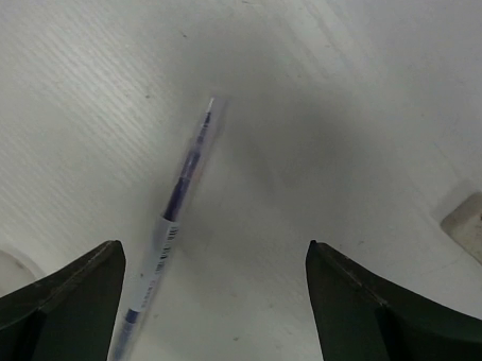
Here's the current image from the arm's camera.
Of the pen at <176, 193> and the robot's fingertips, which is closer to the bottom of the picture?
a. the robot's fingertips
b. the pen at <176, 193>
a. the robot's fingertips
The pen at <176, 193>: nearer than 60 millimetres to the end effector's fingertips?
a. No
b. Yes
b. Yes
